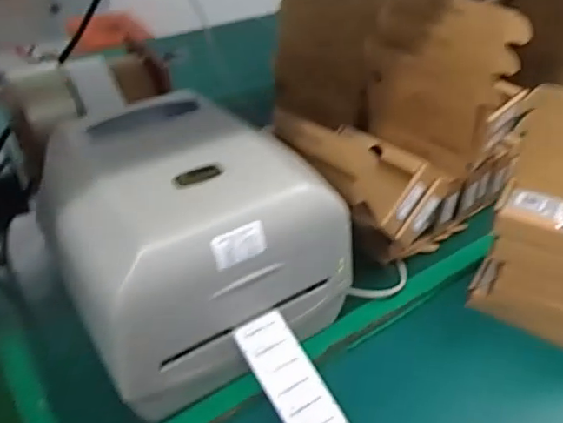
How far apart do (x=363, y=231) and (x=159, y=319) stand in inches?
9.63

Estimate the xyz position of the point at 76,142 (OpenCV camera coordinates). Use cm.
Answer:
(-17.5, -5.9, 49.7)

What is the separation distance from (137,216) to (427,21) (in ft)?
1.087

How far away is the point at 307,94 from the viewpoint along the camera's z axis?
2.218 ft

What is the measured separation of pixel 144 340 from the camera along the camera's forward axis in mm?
407

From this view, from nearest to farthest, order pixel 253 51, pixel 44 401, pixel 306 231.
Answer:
pixel 306 231
pixel 44 401
pixel 253 51

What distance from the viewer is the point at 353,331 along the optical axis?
0.555 meters

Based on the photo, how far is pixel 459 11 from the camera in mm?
492

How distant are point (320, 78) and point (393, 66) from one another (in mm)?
123

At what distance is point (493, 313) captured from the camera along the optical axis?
57.7cm

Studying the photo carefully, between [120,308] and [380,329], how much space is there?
290mm

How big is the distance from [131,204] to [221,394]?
198 millimetres

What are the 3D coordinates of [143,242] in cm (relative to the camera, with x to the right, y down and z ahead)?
(-9.6, 2.2, 40.2)

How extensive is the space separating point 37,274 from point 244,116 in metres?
0.321

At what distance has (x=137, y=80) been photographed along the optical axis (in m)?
0.653

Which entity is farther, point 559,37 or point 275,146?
point 559,37

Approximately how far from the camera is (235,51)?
781 mm

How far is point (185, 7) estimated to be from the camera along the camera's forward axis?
2.696 feet

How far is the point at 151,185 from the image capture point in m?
0.428

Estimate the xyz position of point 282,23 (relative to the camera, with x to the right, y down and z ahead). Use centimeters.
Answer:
(0.3, -22.2, 66.1)

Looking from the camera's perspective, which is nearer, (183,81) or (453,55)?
(453,55)

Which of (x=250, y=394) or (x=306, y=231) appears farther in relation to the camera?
(x=250, y=394)

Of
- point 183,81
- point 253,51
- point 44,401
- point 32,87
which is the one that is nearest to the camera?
point 44,401
